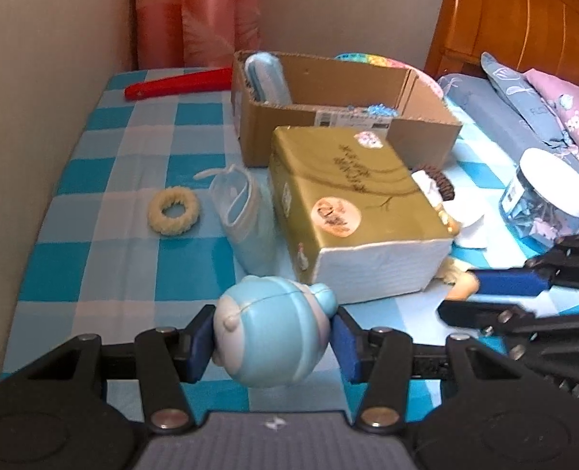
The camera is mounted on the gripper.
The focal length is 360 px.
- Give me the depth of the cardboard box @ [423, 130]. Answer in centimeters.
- 33.0 centimeters
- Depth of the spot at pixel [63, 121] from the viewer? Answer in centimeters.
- 29.2 centimeters
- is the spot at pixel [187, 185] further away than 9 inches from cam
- yep
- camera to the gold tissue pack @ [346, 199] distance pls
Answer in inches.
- 8.7 inches
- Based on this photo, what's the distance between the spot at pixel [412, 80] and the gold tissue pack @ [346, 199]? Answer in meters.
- 0.287 meters
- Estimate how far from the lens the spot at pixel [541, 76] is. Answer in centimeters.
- 85.1 centimeters
